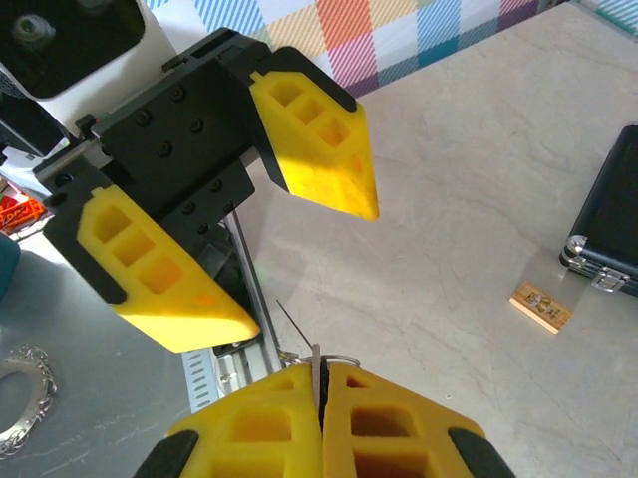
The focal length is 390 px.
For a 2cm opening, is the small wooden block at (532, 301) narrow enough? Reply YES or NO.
NO
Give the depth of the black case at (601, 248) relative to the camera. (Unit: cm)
41.7cm
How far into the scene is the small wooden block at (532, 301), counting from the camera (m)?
0.455m
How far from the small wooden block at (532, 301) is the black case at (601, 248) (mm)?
91mm
